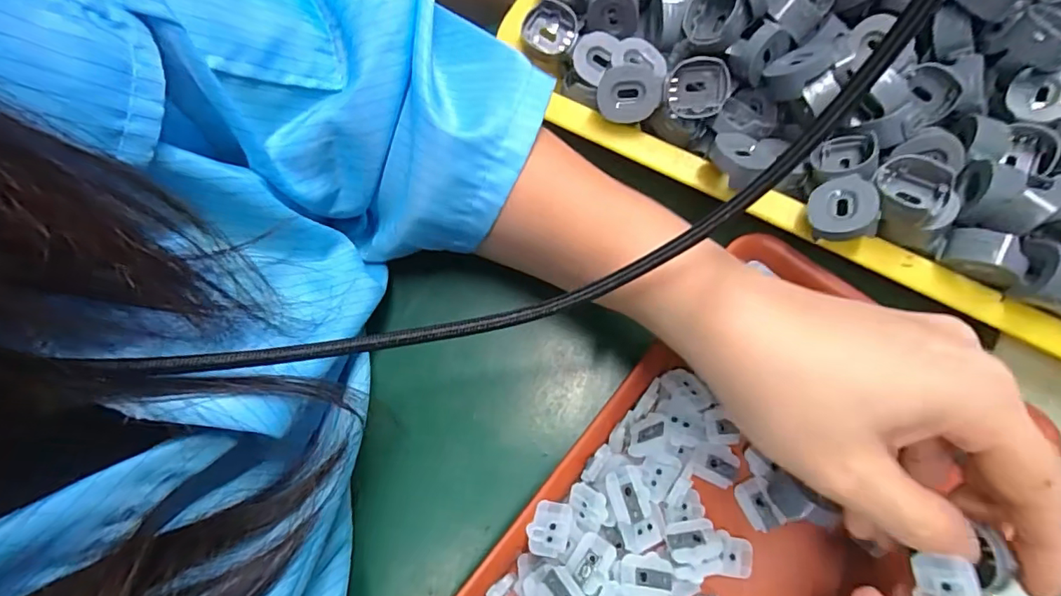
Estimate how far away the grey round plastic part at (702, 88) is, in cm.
23.5
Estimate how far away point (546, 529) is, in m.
0.21
